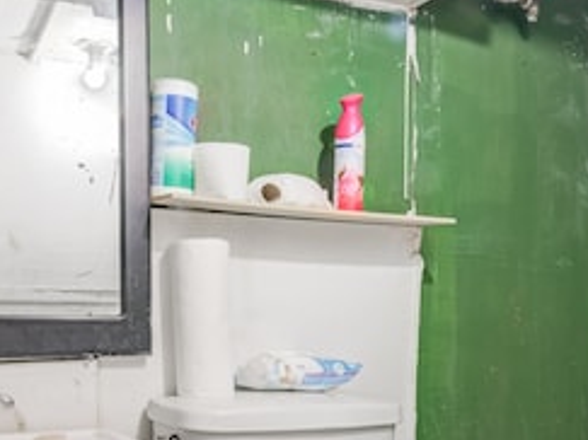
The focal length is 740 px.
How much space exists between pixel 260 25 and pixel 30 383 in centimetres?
82

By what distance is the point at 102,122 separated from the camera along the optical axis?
1.28 m

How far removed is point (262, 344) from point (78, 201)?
46cm

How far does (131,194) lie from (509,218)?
95cm

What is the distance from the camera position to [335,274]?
5.05ft

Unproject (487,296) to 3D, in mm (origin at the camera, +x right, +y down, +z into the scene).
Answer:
(444, 184, 1757)

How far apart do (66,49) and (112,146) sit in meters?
0.18

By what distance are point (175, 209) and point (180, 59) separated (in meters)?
0.29

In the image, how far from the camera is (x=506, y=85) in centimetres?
183

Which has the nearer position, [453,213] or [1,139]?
[1,139]

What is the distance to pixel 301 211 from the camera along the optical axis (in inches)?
55.5

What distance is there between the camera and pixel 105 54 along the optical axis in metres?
1.31

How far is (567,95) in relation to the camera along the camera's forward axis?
6.34ft

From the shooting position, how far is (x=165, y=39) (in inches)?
55.3

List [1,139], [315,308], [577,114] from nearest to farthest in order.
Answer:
[1,139] < [315,308] < [577,114]

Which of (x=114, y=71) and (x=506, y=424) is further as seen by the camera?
(x=506, y=424)

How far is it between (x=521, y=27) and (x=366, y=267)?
2.38 feet

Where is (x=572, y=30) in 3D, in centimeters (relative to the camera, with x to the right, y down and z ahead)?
(67, -46, 195)

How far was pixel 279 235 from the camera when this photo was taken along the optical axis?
1482mm

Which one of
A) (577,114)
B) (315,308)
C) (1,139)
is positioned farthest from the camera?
(577,114)

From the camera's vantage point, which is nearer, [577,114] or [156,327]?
[156,327]

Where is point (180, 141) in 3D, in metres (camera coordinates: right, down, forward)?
(-0.21, -0.14, 1.32)

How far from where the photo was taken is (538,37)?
1893mm
